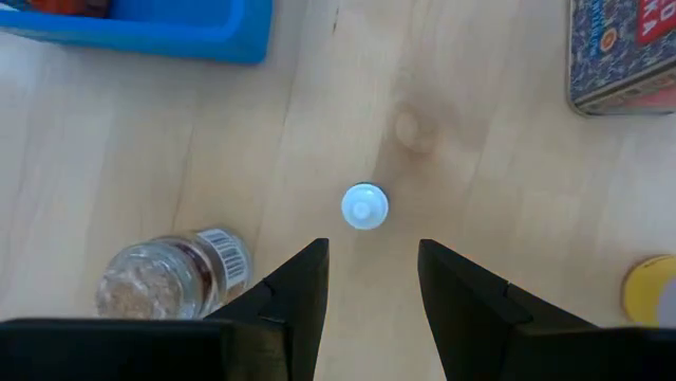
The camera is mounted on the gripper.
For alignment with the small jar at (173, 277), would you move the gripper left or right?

Left.

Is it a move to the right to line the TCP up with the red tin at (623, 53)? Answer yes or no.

Yes.

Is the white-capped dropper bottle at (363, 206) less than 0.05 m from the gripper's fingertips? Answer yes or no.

Yes.

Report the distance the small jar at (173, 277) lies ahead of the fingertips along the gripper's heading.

0.8 cm.

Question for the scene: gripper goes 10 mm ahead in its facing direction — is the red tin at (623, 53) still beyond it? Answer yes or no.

Yes.

